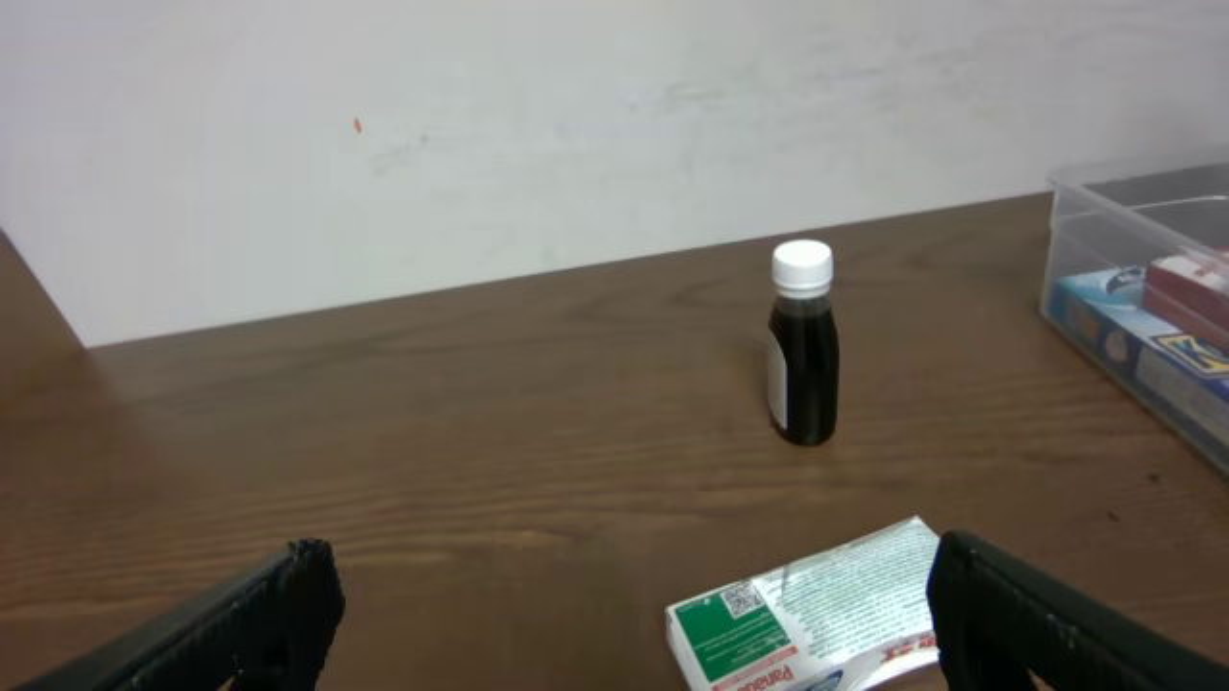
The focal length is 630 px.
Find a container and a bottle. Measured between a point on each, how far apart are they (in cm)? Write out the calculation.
Container: at (1137, 265), depth ≈ 33.3 cm
Bottle: at (803, 354), depth ≈ 32.9 cm
Gap in the image plane ≈ 18.9 cm
Depth gap = 33.3 - 32.9 = 0.4 cm
Straight-line distance = √(gap in the image plane² + depth gap²) = √(18.9² + 0.4²) = 18.9 cm
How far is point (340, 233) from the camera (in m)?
0.589
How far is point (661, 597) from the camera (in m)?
0.288
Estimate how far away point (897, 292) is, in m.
0.487
